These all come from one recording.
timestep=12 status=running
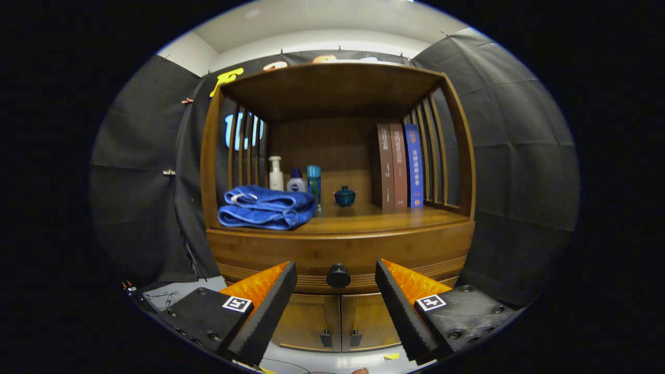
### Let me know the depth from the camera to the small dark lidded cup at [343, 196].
About 19.4 inches.

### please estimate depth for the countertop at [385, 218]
About 13.6 inches.

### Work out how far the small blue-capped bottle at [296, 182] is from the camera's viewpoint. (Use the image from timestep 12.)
About 19.8 inches.

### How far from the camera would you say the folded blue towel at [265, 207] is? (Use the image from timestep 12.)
About 11.5 inches.

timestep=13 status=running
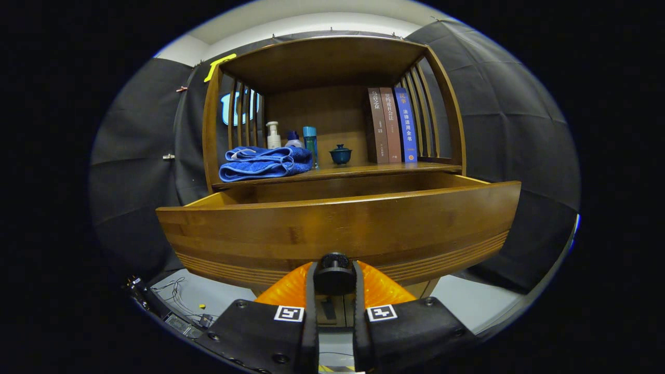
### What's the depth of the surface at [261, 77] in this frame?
About 14.7 inches.

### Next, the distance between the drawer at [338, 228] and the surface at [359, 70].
About 22.7 inches.

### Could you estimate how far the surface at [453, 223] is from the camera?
About 5.9 inches.

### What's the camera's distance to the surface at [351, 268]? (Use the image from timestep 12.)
About 10.4 inches.

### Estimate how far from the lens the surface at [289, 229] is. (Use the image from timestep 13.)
About 5.8 inches.

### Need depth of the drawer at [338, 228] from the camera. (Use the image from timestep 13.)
About 5.8 inches.

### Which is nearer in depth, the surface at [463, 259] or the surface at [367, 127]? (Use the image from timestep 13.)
The surface at [463, 259].

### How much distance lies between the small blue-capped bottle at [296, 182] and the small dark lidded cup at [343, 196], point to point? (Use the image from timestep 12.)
About 5.9 inches.

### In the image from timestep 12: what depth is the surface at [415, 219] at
About 12.3 inches.

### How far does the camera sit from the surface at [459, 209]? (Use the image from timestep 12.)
About 11.7 inches.

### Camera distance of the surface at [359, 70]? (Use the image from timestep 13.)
About 16.3 inches.

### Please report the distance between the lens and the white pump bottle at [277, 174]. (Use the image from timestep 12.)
About 19.0 inches.

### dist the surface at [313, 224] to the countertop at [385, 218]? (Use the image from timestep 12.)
About 5.9 inches.

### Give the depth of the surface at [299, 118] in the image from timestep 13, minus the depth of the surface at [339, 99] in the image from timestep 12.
5.6 inches.

